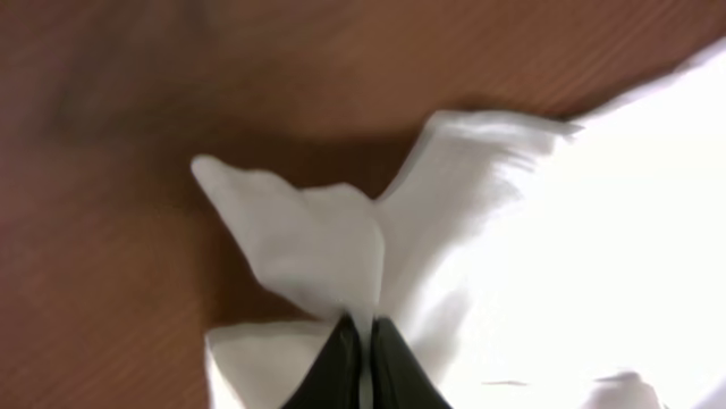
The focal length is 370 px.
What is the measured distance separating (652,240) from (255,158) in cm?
23.5

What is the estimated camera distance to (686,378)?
0.700 feet

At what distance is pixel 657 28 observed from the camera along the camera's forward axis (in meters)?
0.22

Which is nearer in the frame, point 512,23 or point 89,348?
point 89,348

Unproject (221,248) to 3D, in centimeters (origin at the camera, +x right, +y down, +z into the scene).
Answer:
(-7.9, 2.4, 20.2)

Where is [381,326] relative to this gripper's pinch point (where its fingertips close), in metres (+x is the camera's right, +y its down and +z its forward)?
(0.005, -0.006, -0.012)

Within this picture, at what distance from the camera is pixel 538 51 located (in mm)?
219

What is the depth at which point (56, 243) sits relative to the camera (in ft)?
0.65

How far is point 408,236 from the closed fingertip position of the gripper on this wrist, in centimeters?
11.0

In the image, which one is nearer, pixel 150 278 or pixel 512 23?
pixel 150 278

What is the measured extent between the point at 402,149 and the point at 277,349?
0.13 meters

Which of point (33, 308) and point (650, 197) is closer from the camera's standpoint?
point (33, 308)

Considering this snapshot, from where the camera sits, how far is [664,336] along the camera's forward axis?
214mm

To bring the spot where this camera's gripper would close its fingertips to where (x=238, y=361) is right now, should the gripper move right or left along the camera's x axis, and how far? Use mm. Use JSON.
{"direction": "left", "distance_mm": 66}

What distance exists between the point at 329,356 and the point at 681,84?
0.27 metres

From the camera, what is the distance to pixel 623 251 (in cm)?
21.4

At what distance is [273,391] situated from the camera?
0.630 feet

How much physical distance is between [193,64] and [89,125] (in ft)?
0.22

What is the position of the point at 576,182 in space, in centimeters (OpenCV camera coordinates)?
(12.1, -1.3, 21.0)

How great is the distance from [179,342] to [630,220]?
0.866ft

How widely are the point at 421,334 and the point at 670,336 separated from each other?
14.9 centimetres

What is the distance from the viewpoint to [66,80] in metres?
0.20

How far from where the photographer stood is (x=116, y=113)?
0.663 ft

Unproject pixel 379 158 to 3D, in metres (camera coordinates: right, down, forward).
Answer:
(0.008, -0.026, 0.210)

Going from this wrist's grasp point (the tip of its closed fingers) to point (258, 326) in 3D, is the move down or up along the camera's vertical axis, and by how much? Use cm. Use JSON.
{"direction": "down", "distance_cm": 3.3}
